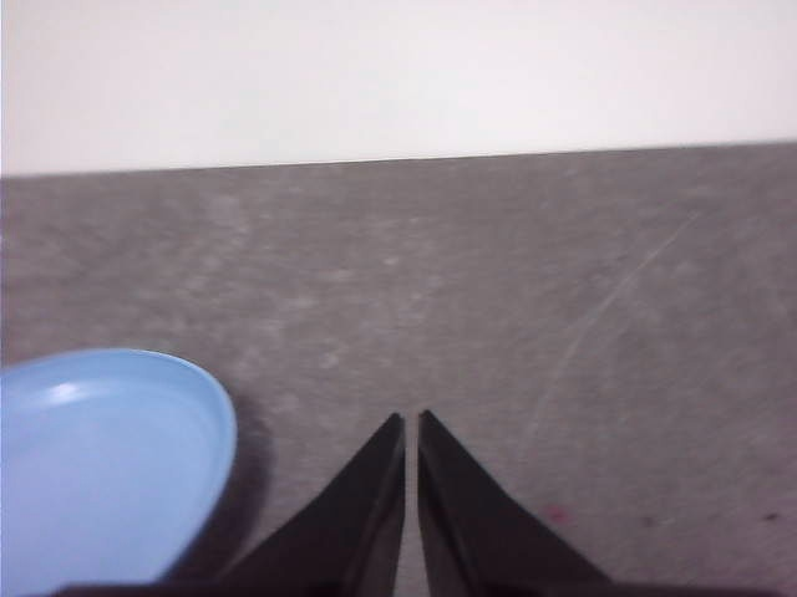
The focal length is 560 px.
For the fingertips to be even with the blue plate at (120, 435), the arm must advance 155mm.
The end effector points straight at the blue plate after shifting 158mm left and 110mm down.
